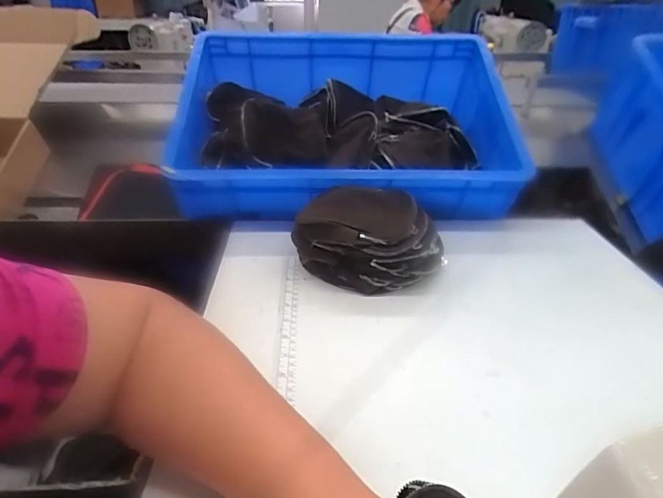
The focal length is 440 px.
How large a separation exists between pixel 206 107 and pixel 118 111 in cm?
37.1

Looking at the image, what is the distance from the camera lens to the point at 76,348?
271mm

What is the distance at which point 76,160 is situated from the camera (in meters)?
1.01

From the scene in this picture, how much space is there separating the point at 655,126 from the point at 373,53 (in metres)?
0.52

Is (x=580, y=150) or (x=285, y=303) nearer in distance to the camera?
(x=285, y=303)

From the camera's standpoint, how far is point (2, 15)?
985 mm

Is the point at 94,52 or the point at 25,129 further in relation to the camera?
the point at 94,52

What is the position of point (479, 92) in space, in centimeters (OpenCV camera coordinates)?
(27.4, -28.9, 81.0)

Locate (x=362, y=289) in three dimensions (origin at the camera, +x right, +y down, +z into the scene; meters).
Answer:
(0.036, 0.045, 0.493)

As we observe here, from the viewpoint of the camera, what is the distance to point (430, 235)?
0.51 metres

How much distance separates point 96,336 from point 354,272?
26.9 centimetres

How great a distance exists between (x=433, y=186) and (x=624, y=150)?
48.7 cm

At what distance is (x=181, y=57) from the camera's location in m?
1.30

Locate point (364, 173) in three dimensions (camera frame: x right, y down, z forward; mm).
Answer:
(45, -103, 596)

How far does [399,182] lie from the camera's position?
2.016 feet

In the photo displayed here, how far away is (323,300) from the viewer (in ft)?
1.60

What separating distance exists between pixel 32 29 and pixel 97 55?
36.5 centimetres

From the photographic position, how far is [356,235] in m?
0.48

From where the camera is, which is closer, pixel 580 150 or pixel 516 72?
pixel 580 150

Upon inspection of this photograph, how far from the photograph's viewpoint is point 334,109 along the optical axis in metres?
0.77

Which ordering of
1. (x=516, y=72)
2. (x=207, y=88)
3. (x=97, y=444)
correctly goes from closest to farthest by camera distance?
(x=97, y=444)
(x=207, y=88)
(x=516, y=72)

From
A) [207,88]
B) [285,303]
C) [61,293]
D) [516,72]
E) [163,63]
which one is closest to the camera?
[61,293]

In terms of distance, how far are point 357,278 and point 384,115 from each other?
38.5cm
